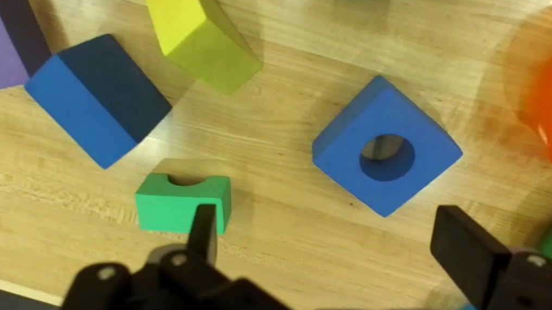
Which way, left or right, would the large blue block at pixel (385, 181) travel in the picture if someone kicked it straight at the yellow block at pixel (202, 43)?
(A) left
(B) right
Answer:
A
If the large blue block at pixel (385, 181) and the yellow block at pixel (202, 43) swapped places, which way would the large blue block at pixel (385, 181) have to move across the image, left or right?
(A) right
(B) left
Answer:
B
